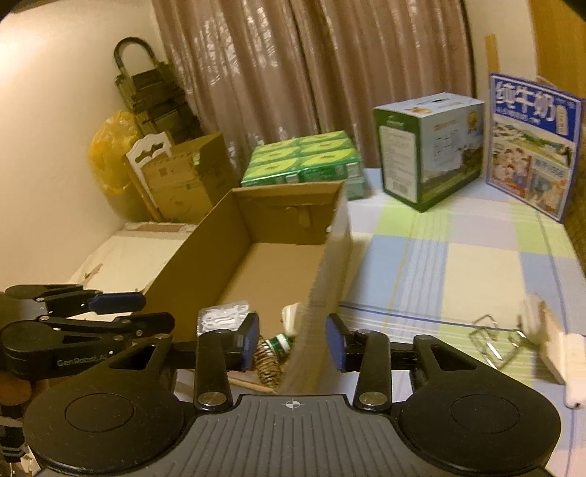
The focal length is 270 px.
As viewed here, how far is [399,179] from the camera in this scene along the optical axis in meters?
0.53

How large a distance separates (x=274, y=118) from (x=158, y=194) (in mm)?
845

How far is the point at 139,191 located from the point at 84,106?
70.3 centimetres

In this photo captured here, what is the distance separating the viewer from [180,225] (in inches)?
51.53

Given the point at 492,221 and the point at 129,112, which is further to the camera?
the point at 129,112

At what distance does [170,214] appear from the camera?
1.38m

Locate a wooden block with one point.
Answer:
(549, 341)

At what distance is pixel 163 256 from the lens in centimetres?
114.6

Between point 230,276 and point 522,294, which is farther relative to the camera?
point 230,276

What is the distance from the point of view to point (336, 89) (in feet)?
4.22

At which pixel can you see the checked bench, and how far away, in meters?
(457, 264), 0.399 meters

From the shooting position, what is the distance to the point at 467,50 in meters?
0.83

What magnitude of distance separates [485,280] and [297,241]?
0.35 meters

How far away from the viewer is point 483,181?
555 mm

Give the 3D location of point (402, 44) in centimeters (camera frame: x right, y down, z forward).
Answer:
(54.2, -103.1, 98.3)

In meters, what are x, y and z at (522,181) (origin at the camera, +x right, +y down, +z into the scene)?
(0.517, -0.161, 0.440)

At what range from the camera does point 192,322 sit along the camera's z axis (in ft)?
1.31

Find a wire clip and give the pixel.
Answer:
(490, 339)

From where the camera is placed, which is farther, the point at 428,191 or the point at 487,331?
the point at 428,191

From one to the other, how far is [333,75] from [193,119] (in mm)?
1106
